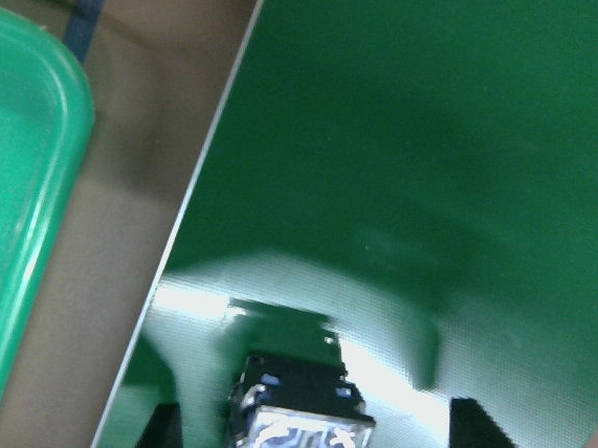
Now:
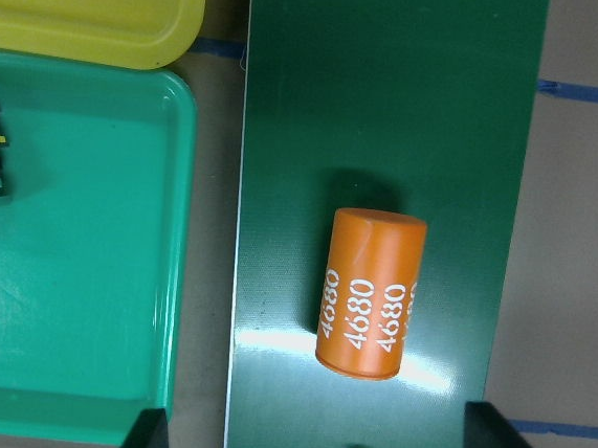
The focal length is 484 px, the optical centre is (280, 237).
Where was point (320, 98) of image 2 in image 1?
[381, 71]
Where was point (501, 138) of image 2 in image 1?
out of view
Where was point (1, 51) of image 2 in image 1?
out of view
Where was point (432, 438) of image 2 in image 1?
out of view
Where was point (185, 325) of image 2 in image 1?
[27, 359]
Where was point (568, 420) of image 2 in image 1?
out of view
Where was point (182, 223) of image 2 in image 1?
[53, 208]
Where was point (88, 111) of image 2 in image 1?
out of view
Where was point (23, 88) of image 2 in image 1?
out of view
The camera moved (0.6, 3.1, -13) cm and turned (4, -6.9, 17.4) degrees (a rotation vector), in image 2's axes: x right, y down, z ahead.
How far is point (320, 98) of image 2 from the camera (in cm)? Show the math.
Same point in image 1: (381, 71)
Lens distortion: small
Without the rotation = (381, 71) rotated by (-4, 6.9, -17.4) degrees = (389, 72)
Disparity in x = 389 - 320 = 69 px
Pixels from centre = 389 - 280 = 109 px
Depth = (focal length × move right - pixels from centre × move ahead) / disparity = (484 × 0.6 - 109 × (-13)) / 69 = (290.4 - (-1417)) / 69 = 1707.4 / 69 = 24.7 cm
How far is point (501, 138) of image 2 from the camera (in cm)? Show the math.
Same point in image 1: out of view, so can't triangulate
Depth by eye ≈ 25.3 cm
